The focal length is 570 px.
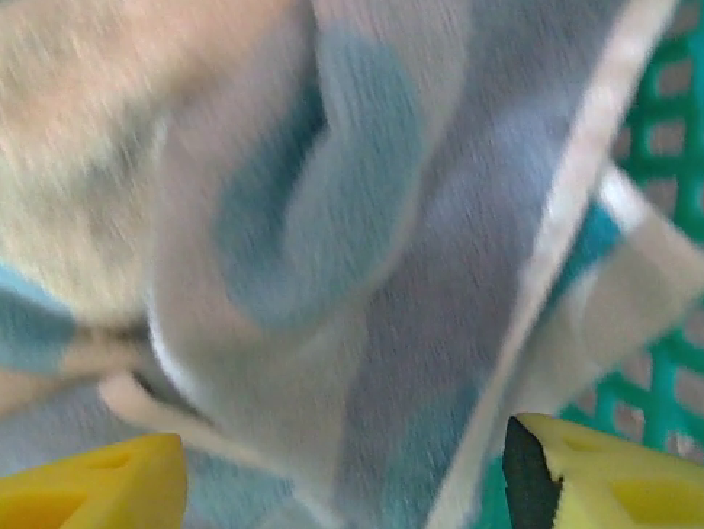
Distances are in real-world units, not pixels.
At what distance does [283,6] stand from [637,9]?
52 millimetres

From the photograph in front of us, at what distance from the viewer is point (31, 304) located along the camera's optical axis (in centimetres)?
9.1

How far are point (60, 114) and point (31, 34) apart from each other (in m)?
0.010

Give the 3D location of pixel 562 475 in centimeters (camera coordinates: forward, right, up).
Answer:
(7.4, 2.6, -2.6)

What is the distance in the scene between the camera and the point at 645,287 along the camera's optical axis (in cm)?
9.0

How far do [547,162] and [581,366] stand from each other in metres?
0.036

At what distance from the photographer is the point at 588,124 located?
88 mm

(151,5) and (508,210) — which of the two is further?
(508,210)

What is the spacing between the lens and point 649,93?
0.100 metres

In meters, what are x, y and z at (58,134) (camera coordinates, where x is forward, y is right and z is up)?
(0.070, -0.037, 0.016)

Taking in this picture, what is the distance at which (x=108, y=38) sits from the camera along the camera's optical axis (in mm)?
70

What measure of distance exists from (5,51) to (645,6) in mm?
88

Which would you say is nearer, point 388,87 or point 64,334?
point 388,87

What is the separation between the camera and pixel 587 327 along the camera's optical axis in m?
0.098

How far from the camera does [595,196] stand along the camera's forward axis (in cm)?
9.1

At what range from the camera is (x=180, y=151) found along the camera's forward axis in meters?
0.074

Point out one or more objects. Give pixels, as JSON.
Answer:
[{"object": "bunched towel", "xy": [357, 247]}]

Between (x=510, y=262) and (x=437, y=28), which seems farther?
(x=510, y=262)
